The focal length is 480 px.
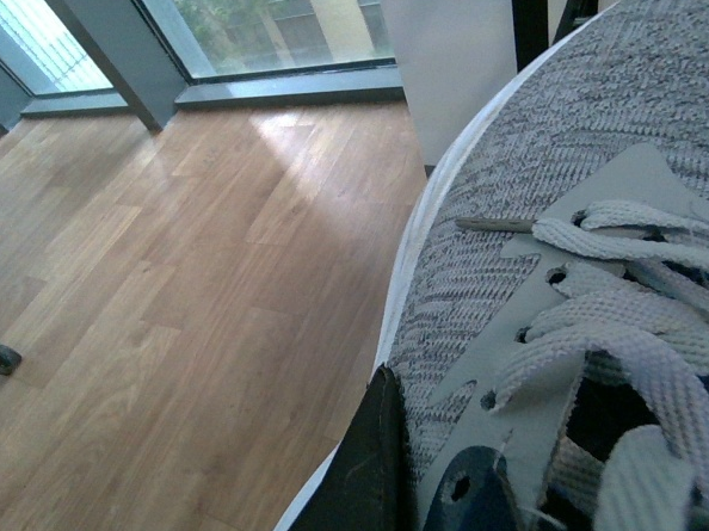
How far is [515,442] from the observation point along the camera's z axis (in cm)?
6.5

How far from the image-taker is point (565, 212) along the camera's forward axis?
9.1cm

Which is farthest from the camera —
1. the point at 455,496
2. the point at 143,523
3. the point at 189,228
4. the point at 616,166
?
the point at 189,228

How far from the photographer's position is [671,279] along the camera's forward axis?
0.074m

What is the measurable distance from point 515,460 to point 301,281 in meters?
0.852

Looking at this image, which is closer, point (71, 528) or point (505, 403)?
point (505, 403)

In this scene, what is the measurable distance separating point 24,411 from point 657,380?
1155 mm

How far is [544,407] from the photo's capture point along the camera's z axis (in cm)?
6.6

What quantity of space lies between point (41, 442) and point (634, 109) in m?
1.061

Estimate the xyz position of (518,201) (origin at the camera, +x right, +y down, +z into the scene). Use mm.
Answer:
(34, -14, 100)

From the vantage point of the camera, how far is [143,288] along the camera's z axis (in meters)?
1.055

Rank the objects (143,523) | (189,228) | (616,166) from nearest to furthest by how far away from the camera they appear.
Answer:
1. (616,166)
2. (143,523)
3. (189,228)

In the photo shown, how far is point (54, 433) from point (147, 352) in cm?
21.6

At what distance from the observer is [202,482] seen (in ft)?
2.339

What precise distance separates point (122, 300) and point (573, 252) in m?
1.120

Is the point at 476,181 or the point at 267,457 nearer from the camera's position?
the point at 476,181

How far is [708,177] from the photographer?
0.282 ft

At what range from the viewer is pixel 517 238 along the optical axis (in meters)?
0.093

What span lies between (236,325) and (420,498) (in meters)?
0.857

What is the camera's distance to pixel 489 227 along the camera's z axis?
9.8 cm

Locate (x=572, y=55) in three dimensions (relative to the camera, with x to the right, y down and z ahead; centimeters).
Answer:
(5.5, -5.3, 12.1)

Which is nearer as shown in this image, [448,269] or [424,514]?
[424,514]

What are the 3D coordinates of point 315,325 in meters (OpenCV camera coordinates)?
(-0.067, 0.104, 0.829)
